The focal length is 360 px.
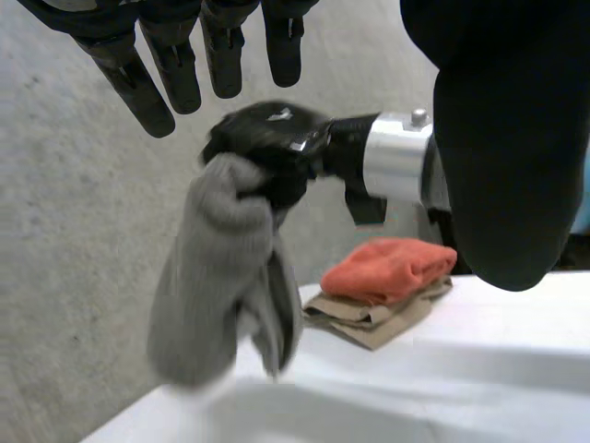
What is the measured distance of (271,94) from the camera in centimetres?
97.4

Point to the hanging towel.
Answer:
[222,278]

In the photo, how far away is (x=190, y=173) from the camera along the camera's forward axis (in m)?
0.778

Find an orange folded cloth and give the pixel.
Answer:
(387, 268)
